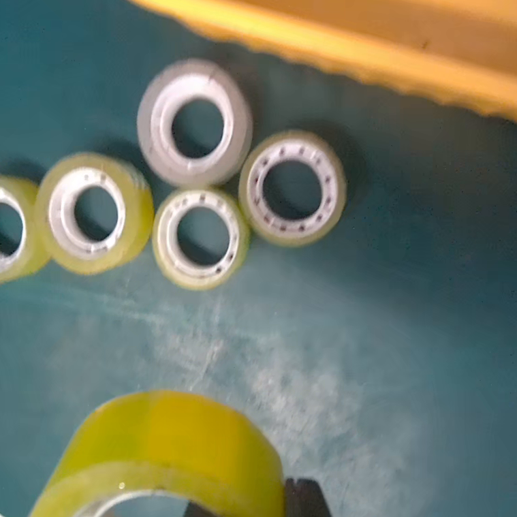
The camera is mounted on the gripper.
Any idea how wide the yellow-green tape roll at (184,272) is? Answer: Approximately 4.0 centimetres
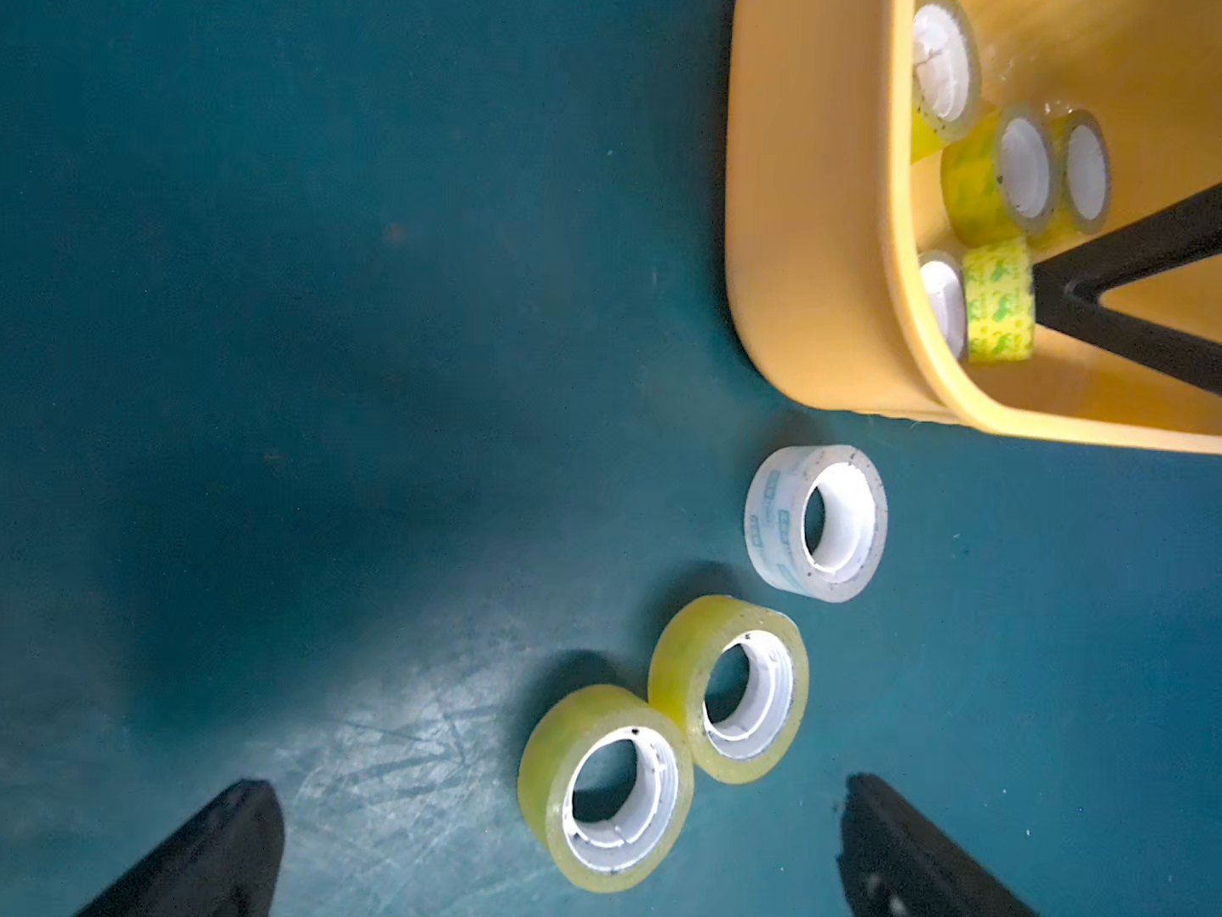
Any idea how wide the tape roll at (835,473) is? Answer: Approximately 4.7 centimetres
